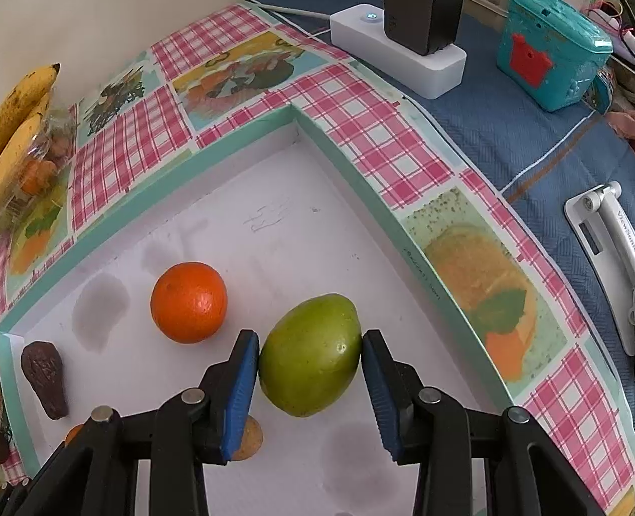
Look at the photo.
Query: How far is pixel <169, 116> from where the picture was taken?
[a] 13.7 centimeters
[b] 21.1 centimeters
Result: [b]
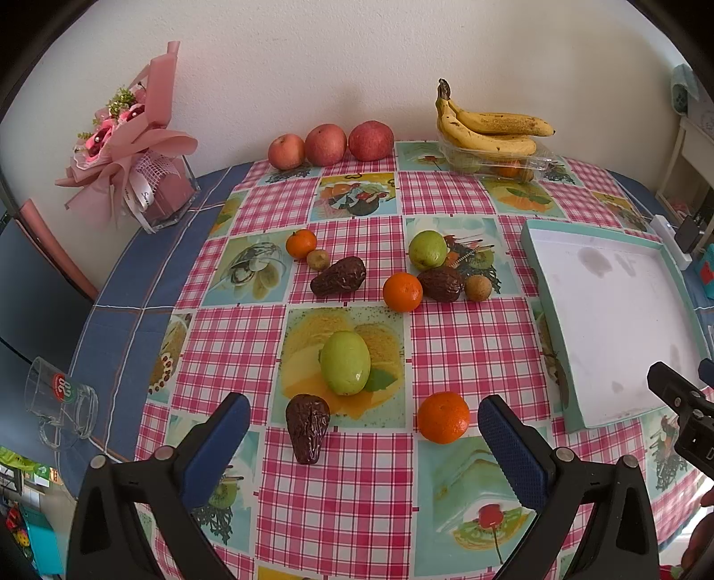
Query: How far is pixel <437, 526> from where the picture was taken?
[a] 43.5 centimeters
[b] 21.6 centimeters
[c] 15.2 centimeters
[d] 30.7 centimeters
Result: [c]
